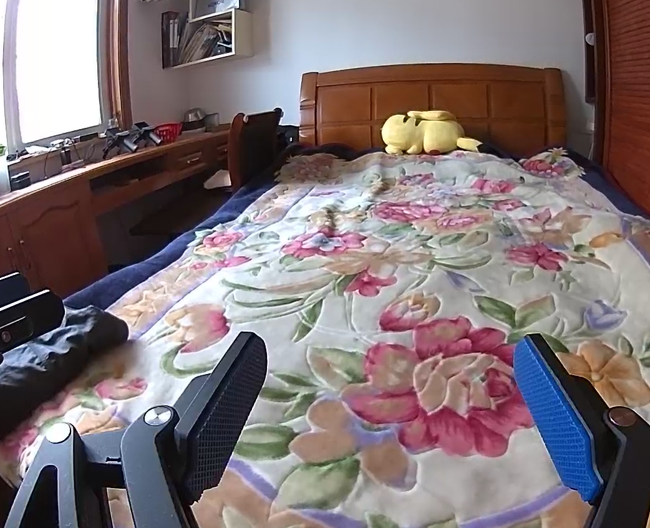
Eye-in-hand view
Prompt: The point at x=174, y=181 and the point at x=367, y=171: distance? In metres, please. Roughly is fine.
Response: Roughly 0.92 metres.

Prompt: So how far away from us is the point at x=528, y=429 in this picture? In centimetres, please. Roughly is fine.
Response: Roughly 24 centimetres.

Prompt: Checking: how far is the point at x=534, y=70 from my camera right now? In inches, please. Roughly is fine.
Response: Roughly 62 inches.

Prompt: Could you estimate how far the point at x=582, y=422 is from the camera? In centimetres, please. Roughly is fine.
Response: Roughly 7 centimetres.

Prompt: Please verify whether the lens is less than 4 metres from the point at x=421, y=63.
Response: Yep.

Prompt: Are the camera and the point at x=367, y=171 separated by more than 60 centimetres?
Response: Yep.

